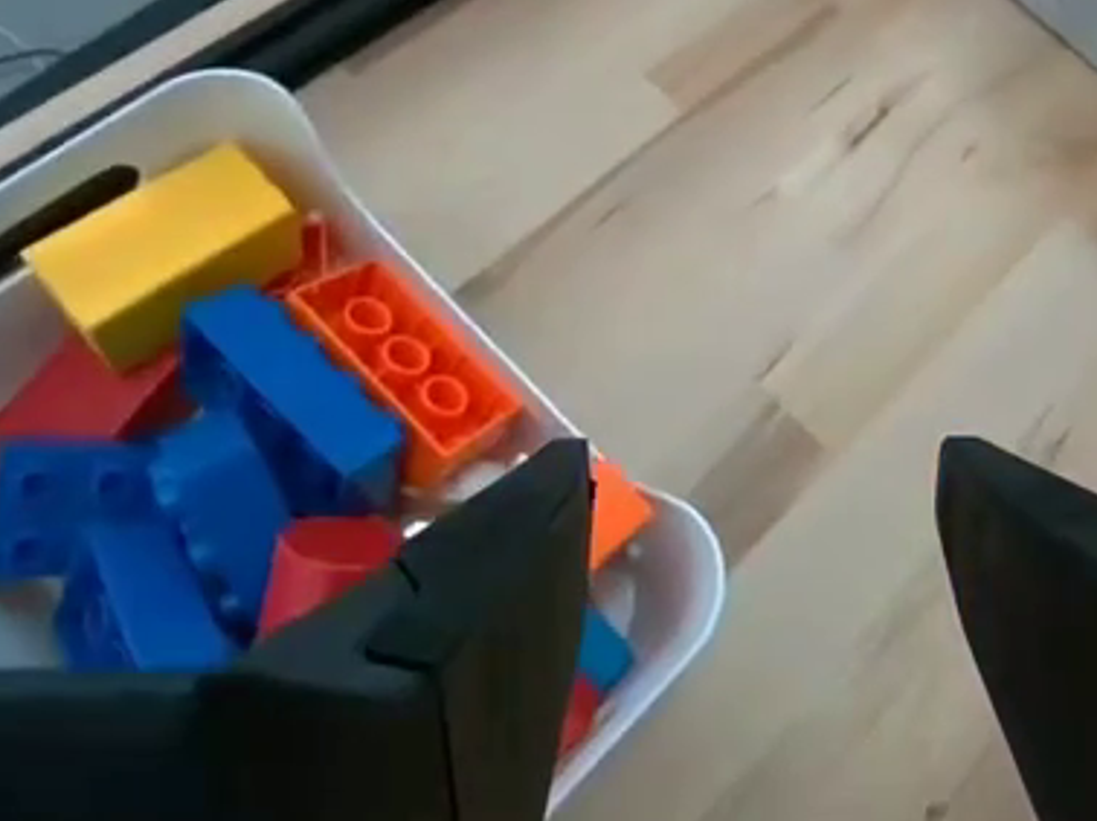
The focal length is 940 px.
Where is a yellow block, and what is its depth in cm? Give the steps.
Position in the image: (198, 236)
Edges: (68, 315), (277, 189)
Size in pixels = √((277 − 68)² + (315 − 189)²) = 244 px
Actual size ≈ 6.0 cm
Distance from the camera = focal length × actual size ÷ size in pixels = 940 × 6.0 ÷ 244 = 23.1 cm
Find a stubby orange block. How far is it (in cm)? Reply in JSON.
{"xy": [425, 375], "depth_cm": 26.2}
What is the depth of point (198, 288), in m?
0.250
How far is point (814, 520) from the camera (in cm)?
31.9
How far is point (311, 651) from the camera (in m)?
0.060
